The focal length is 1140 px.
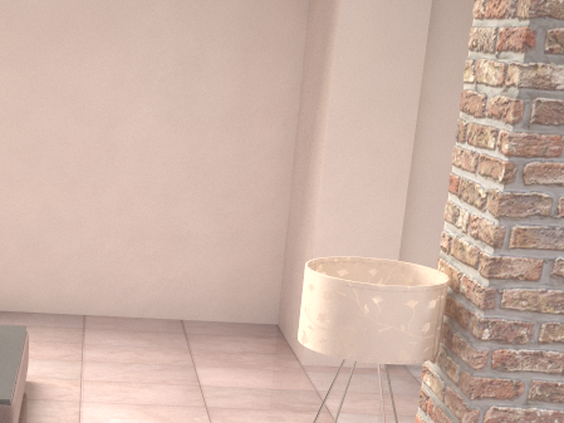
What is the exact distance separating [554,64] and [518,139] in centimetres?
19

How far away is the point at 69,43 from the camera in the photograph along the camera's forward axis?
221 inches

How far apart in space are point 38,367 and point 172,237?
124cm

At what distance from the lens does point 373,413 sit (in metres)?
4.60

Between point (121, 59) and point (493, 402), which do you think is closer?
point (493, 402)

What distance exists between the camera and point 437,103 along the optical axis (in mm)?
5226

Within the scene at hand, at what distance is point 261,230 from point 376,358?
296cm

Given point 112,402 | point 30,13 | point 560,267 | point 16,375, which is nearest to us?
point 560,267

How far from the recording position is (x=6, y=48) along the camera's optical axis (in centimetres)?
556

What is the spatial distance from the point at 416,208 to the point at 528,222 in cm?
237

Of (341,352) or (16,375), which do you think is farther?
(16,375)

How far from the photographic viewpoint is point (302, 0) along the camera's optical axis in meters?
5.75

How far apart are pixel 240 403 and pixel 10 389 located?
114 centimetres

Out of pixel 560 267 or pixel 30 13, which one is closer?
pixel 560 267

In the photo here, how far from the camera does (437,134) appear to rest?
207 inches

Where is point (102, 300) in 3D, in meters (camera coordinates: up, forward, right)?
(-0.45, 5.81, -0.92)

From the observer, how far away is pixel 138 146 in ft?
18.8

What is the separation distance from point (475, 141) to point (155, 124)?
2.86 m

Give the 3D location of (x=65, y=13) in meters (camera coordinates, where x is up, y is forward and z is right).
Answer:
(0.92, 5.58, -1.03)

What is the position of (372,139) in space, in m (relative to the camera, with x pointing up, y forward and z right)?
(0.30, 5.13, 0.39)

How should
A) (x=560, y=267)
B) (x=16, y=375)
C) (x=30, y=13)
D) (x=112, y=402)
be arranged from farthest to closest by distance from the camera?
(x=30, y=13) → (x=112, y=402) → (x=16, y=375) → (x=560, y=267)

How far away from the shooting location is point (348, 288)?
2957 millimetres

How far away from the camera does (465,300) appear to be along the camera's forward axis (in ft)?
10.1
